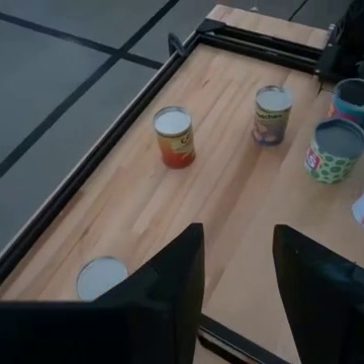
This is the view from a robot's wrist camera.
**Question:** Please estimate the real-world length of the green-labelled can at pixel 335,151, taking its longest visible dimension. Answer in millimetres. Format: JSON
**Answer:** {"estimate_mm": 83}

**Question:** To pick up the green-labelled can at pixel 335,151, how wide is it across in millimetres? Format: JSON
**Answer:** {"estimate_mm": 59}

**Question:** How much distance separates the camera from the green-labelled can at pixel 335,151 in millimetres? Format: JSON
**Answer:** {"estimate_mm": 394}

